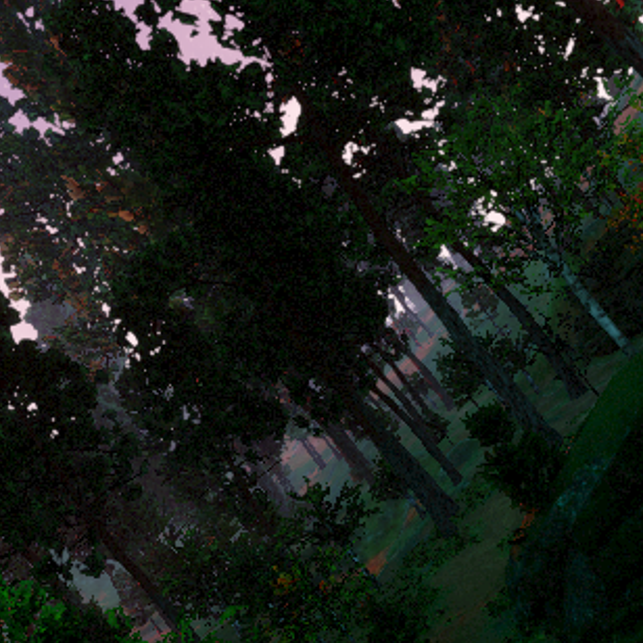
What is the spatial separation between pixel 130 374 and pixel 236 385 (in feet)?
92.1

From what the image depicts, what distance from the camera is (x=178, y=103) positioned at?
3746cm

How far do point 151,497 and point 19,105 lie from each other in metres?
46.8

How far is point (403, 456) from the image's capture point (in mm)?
36728

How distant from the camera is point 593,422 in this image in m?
18.5

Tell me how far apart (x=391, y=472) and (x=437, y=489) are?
9.81 meters

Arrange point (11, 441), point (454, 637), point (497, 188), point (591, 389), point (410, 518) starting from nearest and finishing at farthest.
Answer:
point (454, 637)
point (497, 188)
point (591, 389)
point (11, 441)
point (410, 518)

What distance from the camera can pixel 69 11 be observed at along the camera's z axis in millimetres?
41364

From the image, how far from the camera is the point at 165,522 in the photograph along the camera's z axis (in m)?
69.2

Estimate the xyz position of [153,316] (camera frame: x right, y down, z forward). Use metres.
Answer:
(-10.64, 0.03, 44.65)

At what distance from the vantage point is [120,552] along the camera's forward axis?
39.4 metres

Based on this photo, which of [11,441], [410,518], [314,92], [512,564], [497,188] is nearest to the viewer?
[512,564]

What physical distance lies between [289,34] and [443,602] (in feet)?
117

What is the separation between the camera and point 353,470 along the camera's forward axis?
2807 inches

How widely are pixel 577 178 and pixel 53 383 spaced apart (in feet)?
112

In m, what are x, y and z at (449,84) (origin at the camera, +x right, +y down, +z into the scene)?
(12.66, -22.19, 66.97)

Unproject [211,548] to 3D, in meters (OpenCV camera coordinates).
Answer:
(-7.57, 16.07, 45.86)

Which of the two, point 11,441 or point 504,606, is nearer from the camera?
point 504,606

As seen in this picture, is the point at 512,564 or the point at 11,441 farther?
the point at 11,441

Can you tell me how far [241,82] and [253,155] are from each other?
4.50 meters

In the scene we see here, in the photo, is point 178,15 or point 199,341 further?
point 199,341

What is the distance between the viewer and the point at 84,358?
75.9 metres

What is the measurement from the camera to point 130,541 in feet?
208
